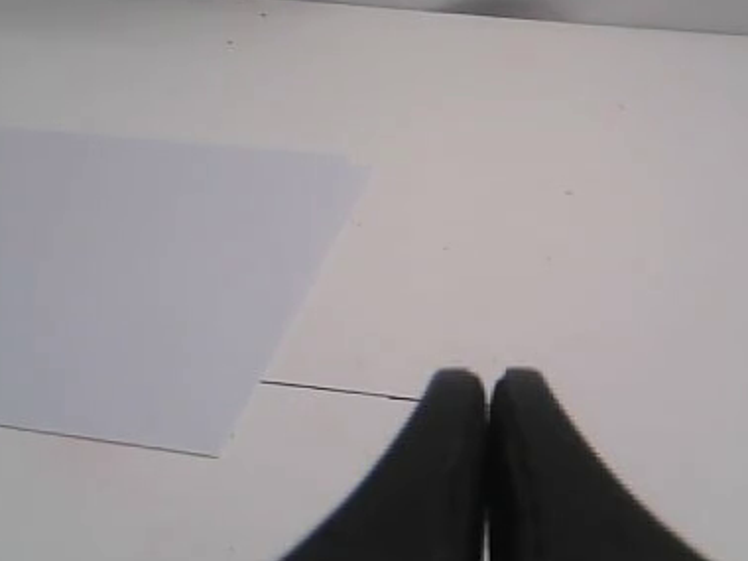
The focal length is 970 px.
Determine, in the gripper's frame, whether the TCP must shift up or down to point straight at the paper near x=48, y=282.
It's down in the gripper's frame.
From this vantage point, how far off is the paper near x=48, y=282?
It's 42.6 cm away.
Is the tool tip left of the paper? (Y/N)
N.
